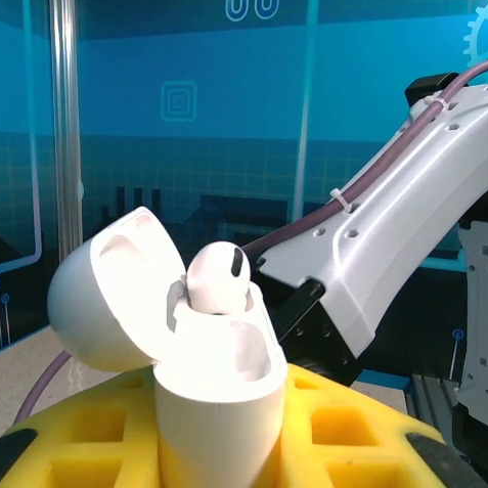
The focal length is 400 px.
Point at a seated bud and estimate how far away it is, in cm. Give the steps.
Position in the image: (216, 275)
Edge pixels: (186, 278), (250, 278)
Size in pixels = 250 - 186 = 64 px
Actual size ~ 1.4 cm
Depth = focal length * actual size / size in pixels = 400 * 1.4 / 64 = 8.8 cm
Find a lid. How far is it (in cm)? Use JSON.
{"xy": [106, 305], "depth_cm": 5.5}
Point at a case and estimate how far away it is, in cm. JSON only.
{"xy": [214, 375], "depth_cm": 5.9}
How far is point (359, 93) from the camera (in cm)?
66.3
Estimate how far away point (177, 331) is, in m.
0.068
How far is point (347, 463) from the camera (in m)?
0.054
